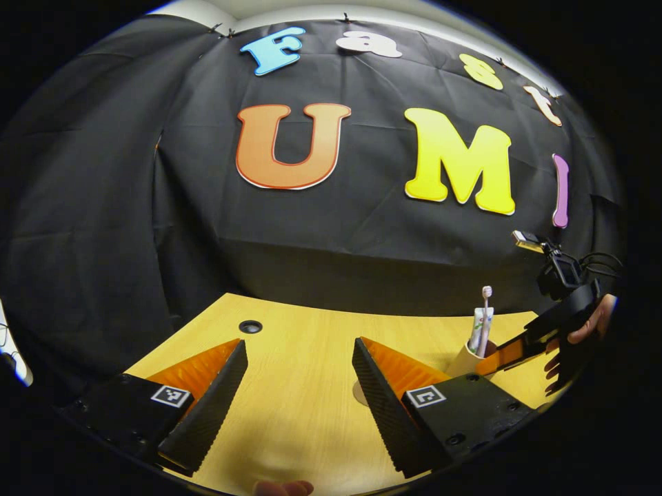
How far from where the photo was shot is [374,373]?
0.099 meters

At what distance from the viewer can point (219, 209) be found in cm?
52.8

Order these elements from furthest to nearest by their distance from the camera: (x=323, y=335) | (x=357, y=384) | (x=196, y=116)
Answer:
(x=196, y=116) → (x=323, y=335) → (x=357, y=384)

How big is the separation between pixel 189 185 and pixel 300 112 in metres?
0.399

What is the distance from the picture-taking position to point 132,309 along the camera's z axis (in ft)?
1.360

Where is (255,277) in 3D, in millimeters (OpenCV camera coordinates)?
(-206, 94, 570)

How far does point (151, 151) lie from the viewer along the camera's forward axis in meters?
0.438

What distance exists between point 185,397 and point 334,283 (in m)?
0.504

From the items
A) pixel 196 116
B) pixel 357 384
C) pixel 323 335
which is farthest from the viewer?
pixel 196 116

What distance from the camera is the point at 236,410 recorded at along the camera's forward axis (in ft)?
0.606

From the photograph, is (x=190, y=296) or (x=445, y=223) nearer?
(x=445, y=223)

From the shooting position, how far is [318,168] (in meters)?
0.534

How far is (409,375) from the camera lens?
0.092 m

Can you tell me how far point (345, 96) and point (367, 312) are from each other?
721 millimetres

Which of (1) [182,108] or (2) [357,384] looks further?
(1) [182,108]

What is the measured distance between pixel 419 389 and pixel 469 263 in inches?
22.54

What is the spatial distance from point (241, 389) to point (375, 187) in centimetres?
56.2

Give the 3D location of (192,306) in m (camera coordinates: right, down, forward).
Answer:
(-0.453, 0.220, 0.593)

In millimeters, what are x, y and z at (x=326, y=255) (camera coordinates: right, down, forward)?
(-11, 22, 536)

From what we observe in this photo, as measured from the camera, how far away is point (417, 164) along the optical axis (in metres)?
0.520

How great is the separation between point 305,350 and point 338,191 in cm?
42.0

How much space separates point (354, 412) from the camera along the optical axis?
21.5 cm
